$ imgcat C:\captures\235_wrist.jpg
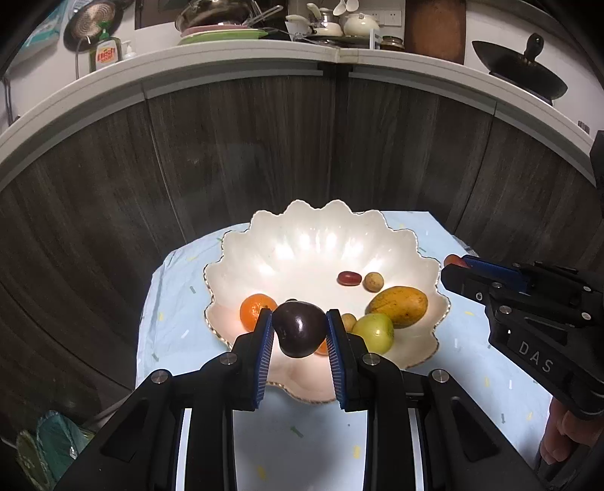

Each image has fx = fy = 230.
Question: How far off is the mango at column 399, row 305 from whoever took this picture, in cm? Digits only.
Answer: 23.8

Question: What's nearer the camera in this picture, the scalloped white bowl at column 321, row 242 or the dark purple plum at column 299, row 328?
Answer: dark purple plum

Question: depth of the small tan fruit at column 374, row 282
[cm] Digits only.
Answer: 28.9

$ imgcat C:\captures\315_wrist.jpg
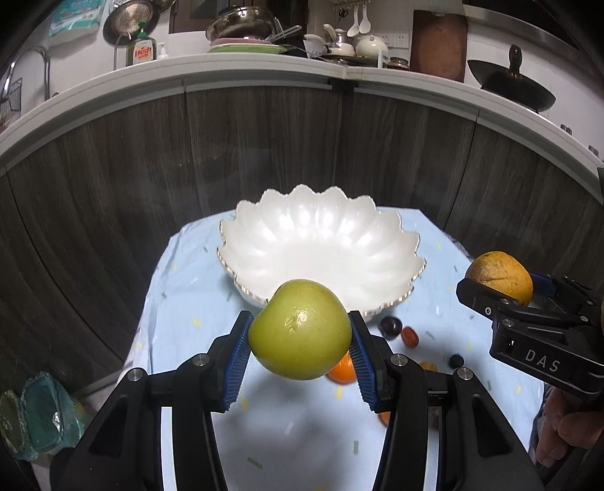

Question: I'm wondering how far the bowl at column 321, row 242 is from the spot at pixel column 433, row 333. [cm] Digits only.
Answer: 22.7

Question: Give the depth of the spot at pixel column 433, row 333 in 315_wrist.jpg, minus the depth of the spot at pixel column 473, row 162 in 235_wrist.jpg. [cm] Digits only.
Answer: -7.4

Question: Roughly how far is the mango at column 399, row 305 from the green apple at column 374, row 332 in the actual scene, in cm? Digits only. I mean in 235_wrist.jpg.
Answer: 4.8

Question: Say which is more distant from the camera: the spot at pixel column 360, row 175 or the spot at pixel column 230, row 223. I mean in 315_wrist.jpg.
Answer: spot at pixel column 360, row 175

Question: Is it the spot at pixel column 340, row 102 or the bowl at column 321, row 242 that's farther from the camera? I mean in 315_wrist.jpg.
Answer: spot at pixel column 340, row 102

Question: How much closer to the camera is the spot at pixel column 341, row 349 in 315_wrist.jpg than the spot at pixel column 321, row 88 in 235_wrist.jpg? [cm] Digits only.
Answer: 35.0

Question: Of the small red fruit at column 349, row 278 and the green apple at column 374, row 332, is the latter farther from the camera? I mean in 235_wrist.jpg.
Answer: No

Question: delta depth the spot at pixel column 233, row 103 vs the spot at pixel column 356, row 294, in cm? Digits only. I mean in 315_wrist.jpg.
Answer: 8.1

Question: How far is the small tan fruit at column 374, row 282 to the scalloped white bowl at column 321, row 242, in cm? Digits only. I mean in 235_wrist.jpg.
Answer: 10.3

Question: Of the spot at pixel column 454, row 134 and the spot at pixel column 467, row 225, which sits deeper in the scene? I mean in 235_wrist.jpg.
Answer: spot at pixel column 467, row 225

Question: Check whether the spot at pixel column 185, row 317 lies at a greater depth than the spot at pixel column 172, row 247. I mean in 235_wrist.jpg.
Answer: No

